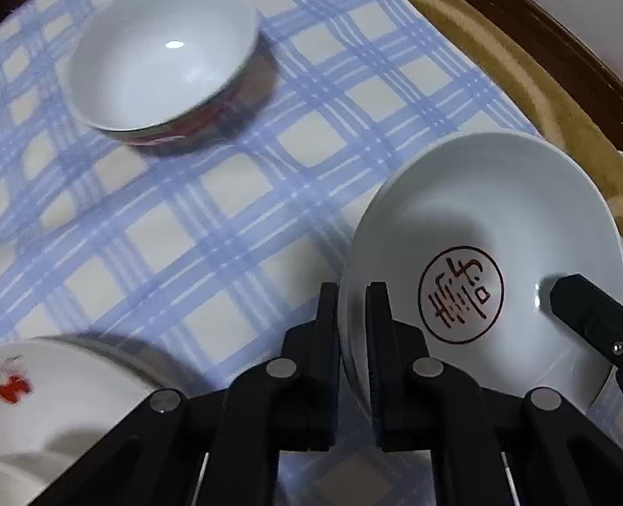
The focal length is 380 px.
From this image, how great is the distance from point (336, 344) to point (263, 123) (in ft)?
0.495

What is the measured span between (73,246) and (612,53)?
1.071 m

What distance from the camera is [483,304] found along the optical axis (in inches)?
5.80

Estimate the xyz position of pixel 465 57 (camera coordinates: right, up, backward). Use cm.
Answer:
(11.1, 14.1, -23.3)

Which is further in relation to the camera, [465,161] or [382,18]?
[382,18]

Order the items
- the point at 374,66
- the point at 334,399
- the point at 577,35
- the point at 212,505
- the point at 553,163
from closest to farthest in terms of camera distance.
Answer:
1. the point at 212,505
2. the point at 334,399
3. the point at 553,163
4. the point at 374,66
5. the point at 577,35

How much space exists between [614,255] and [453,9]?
24.2cm

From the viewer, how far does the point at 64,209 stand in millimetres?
193

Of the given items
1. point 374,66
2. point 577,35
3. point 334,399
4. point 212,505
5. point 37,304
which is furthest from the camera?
point 577,35

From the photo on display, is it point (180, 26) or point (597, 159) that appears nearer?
point (180, 26)

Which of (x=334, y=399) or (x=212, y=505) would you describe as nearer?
(x=212, y=505)

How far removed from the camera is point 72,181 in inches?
7.79

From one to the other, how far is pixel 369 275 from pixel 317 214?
0.070 metres

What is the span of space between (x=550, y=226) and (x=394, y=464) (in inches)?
5.45

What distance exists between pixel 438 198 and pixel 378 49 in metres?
0.147

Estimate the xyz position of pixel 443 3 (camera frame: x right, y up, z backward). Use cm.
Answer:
(10.5, 20.1, -24.5)

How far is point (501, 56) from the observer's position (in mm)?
239

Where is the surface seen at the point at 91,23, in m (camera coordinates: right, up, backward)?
(-0.135, 0.126, -0.165)

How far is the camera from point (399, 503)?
0.163 metres

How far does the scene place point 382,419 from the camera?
0.073m

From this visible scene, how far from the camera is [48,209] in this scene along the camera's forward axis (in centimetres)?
19.4

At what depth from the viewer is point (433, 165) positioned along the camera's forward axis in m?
0.125

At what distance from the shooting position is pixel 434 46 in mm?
233
